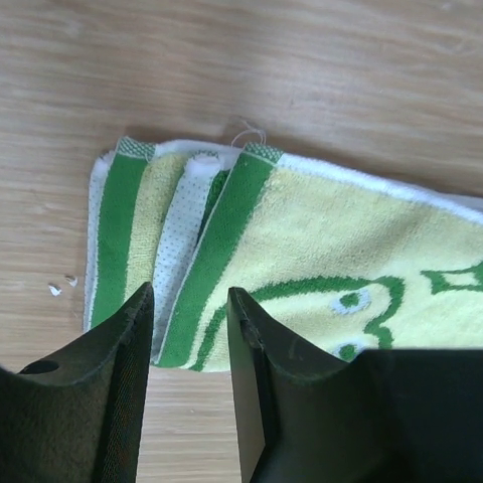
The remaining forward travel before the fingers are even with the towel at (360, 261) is 3 cm.
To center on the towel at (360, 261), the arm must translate right.
